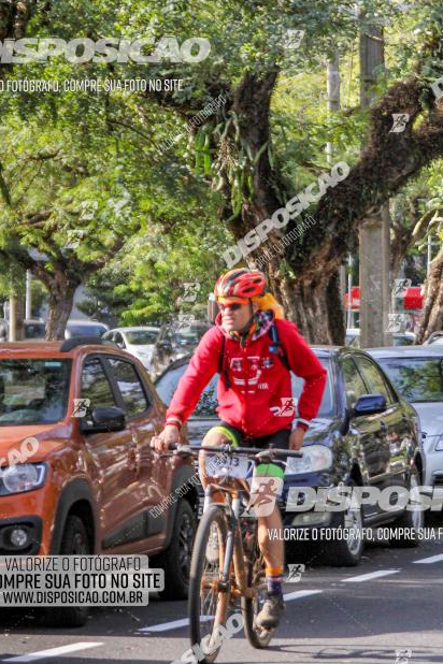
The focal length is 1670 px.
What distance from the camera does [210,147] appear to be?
823 inches

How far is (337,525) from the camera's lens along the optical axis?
1233cm

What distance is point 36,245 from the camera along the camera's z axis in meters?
47.4

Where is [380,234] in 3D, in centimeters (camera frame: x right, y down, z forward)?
(220, -135, 2312)

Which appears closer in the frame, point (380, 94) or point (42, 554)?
point (42, 554)

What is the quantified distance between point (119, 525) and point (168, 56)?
9685 millimetres

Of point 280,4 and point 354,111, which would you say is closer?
point 280,4

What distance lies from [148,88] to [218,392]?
38.4 ft

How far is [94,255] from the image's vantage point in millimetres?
44044

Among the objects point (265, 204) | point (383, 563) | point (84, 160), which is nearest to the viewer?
point (383, 563)

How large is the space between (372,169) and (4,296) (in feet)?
127

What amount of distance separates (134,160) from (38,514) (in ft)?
52.3

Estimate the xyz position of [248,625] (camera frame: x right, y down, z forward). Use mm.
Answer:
(141, 1517, 8595)

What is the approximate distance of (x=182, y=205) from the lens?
2532 cm

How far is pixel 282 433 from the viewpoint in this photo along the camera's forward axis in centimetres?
876

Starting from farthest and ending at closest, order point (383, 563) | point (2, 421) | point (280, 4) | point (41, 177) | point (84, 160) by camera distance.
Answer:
1. point (41, 177)
2. point (84, 160)
3. point (280, 4)
4. point (383, 563)
5. point (2, 421)

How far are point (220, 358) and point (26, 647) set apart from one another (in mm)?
1859

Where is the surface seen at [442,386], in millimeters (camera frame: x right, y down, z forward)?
(2211, 543, 16689)

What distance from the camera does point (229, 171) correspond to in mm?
20813

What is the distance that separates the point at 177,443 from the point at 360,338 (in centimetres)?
1555

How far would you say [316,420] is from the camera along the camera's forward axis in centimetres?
1287

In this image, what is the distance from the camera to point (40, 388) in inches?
399

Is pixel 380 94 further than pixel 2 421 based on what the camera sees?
Yes
